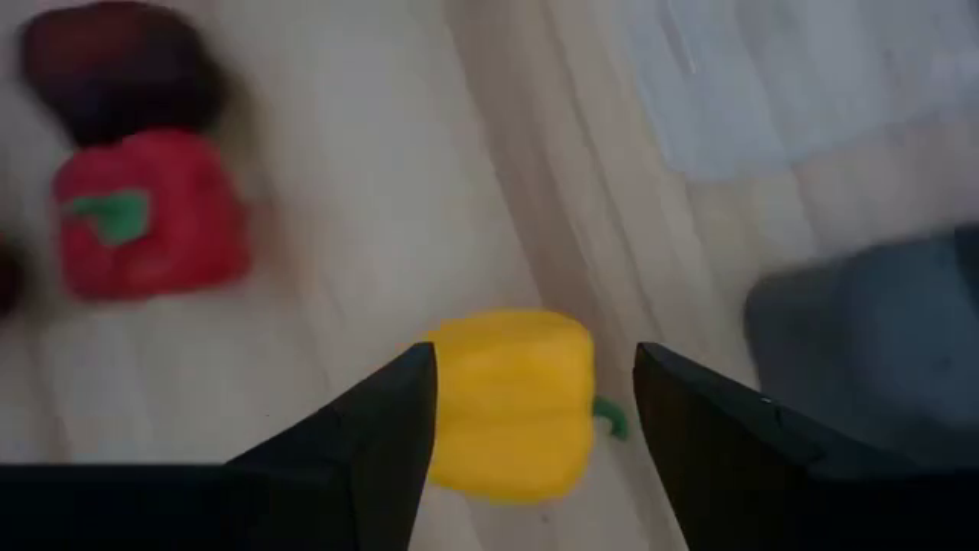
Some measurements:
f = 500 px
Q1. Compared with the jaws, is the green stem @ [606, 410] on the left or the right?
A1. right

Q2. How far apart are the jaw tips and the yellow toy bell pepper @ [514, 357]? I need it in mm. Just the number.
A2. 69

Q3. Point the gripper at the green stem @ [606, 410]: going by the camera picture, up or down?
A3. down

Q4. Compute the depth of the green stem @ [606, 410] in camera coordinates. I need it in mm. Just the number.
A4. 247

